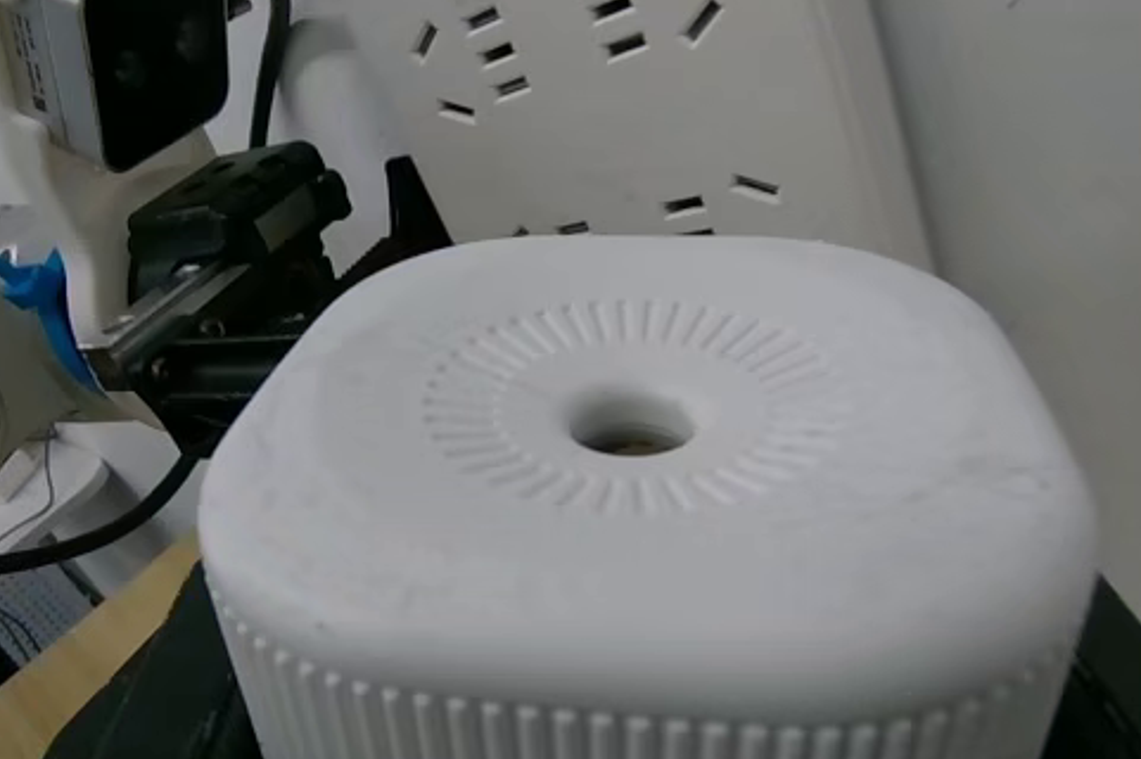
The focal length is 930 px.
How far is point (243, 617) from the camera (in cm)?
5.8
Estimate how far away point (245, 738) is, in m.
0.07
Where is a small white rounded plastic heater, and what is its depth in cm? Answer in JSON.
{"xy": [651, 565], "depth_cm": 5.5}
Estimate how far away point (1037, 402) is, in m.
0.07
